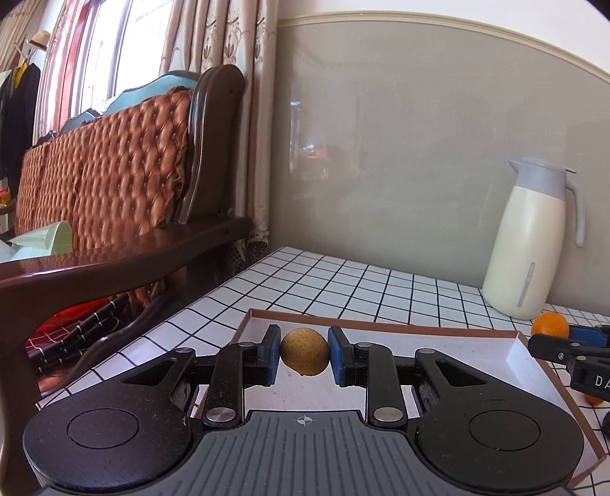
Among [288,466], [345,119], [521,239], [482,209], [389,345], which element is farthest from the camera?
[345,119]

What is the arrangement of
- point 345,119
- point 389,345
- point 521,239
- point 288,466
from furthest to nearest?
point 345,119 > point 521,239 > point 389,345 > point 288,466

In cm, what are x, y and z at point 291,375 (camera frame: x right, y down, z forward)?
(-1.3, 11.0, 26.8)

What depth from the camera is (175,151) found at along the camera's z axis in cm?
48.6

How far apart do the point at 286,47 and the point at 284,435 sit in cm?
72.3

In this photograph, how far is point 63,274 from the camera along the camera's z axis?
228mm

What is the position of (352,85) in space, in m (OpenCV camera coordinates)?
(0.100, -0.376, 0.513)

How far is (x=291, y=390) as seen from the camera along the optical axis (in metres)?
0.248

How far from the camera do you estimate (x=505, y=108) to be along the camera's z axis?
40.2 cm

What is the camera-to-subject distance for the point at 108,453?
3.9 cm

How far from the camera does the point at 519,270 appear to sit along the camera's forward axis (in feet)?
1.208

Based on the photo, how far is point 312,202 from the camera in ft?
2.059

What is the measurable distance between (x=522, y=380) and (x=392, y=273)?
1.092 feet

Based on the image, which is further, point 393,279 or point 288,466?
point 393,279

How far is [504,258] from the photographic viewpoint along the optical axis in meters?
0.394

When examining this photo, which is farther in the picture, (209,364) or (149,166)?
(149,166)

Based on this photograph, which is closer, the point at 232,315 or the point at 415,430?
the point at 415,430

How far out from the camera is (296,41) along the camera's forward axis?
515 mm

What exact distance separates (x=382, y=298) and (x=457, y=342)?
17.0 centimetres

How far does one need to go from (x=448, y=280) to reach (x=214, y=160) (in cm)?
54.3

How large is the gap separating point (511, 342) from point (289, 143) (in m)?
0.572

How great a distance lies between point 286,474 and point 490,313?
48.9 centimetres

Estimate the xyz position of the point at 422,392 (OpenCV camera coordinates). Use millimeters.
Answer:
(38, 41, 80)
